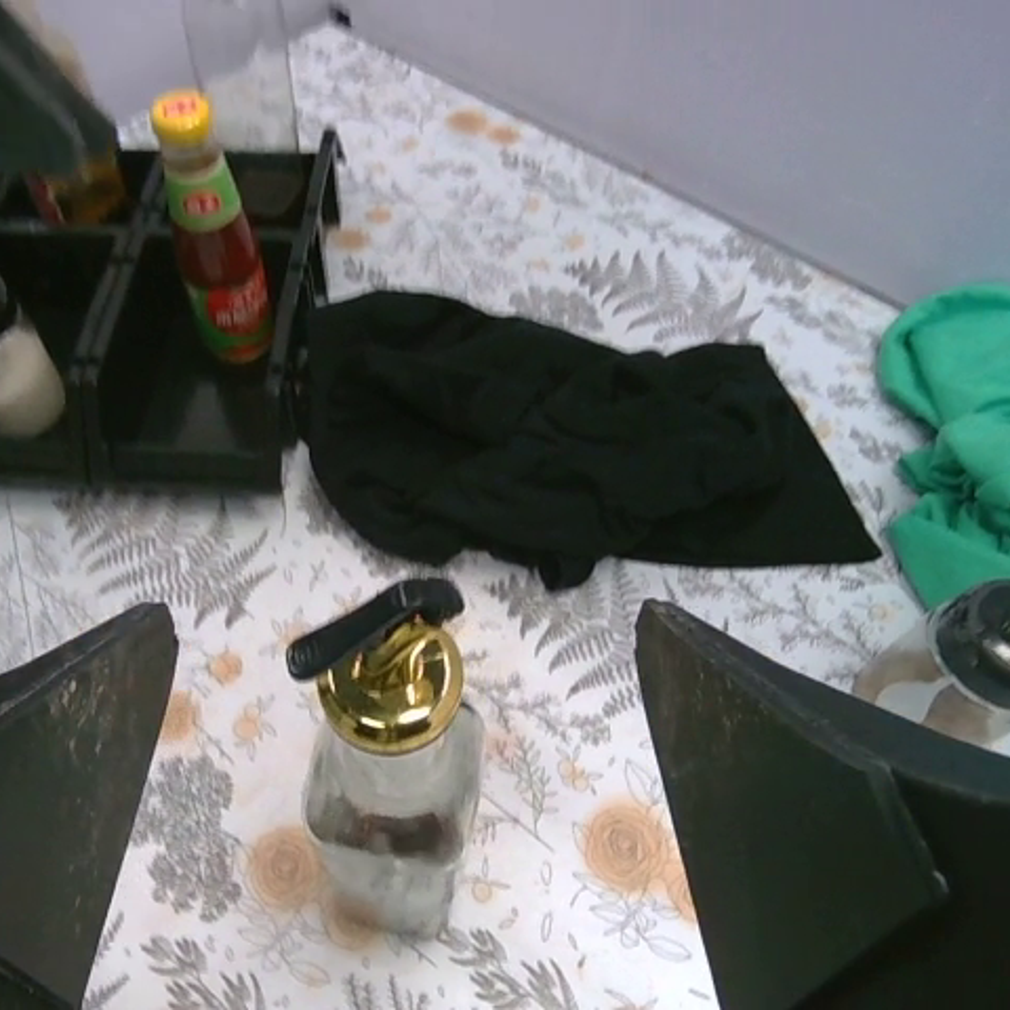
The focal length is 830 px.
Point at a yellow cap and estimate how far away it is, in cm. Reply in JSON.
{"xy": [179, 116], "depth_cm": 43.7}
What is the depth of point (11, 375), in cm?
51.5
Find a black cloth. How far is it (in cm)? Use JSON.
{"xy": [529, 442], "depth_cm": 47.4}
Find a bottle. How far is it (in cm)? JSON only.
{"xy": [221, 264], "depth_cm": 50.7}
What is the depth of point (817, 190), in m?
0.656
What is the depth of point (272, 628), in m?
0.487
